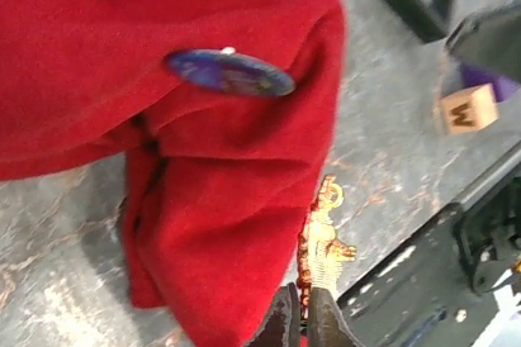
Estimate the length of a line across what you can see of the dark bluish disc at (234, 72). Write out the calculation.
Physical size ≈ 4.2 cm
Endpoints: (168, 59), (294, 84)
Size in pixels = √((294 − 168)² + (84 − 59)²) = 128 px
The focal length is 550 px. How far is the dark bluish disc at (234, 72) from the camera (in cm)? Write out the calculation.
Depth = focal length × physical size / size in pixels = 550 × 4.2 / 128 = 18.0 cm
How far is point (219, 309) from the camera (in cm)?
23.2
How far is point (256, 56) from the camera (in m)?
0.18
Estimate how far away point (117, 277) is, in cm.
25.1
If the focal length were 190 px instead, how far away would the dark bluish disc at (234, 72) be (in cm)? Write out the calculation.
Depth = focal length × physical size / size in pixels = 190 × 4.2 / 128 = 6.2 cm
